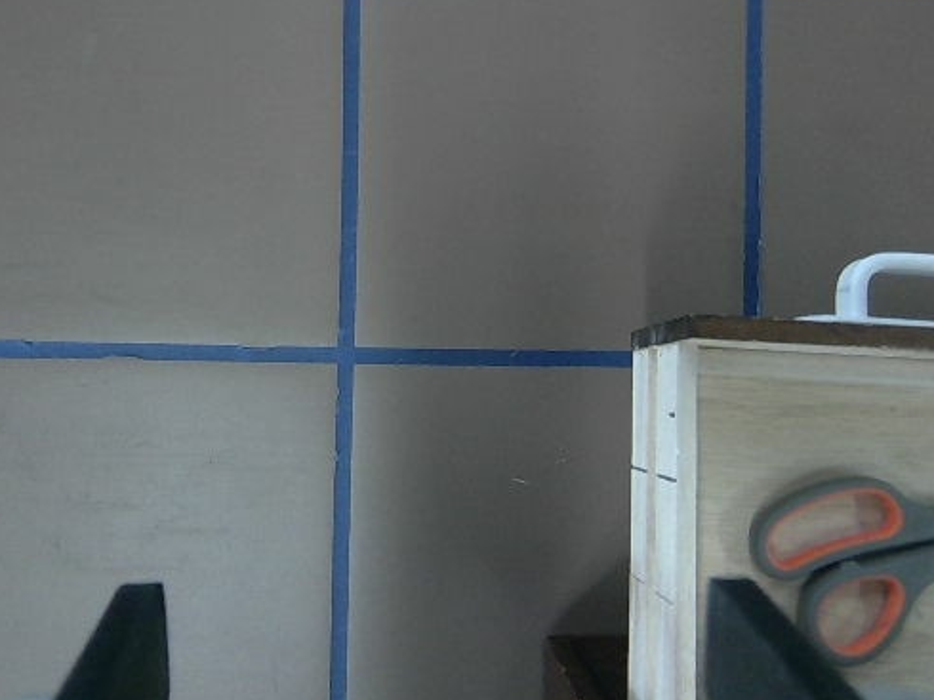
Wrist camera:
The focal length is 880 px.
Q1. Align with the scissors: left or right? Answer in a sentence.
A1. For the scissors, it's right.

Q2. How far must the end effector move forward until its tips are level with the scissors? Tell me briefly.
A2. About 22.5 cm.

